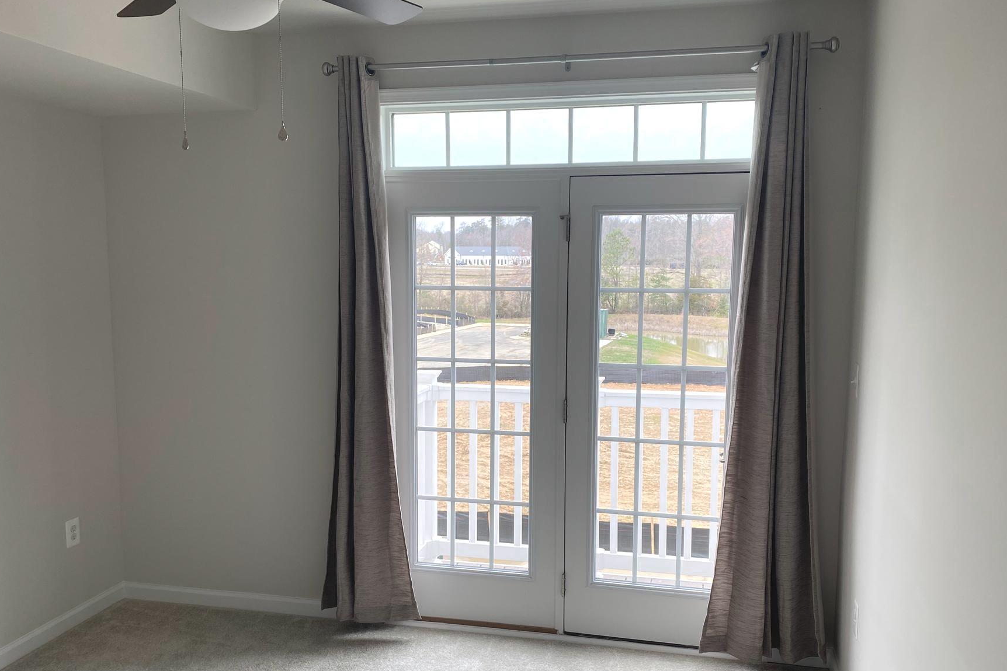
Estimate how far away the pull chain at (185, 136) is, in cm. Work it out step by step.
Endpoints: (180, 8), (185, 150)
Physical size ≈ 34.2 cm
Size in pixels = √((185 - 180)² + (150 - 8)²) = 142 px
Focal length ≈ 900 px
Distance from the camera = focal length · physical size / size in pixels = 900 · 34.2 / 142 = 216.8 cm
